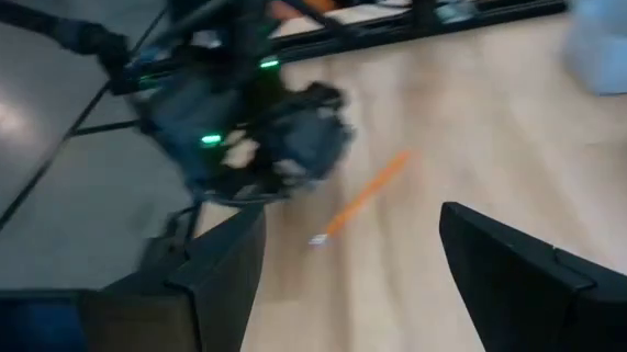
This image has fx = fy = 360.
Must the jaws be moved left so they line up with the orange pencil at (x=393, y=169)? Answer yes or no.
No
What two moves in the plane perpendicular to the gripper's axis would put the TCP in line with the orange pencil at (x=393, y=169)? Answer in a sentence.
Move the gripper 8.4 cm to the right and 11.5 cm down.
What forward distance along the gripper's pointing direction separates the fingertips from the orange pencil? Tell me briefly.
31.4 cm or so.
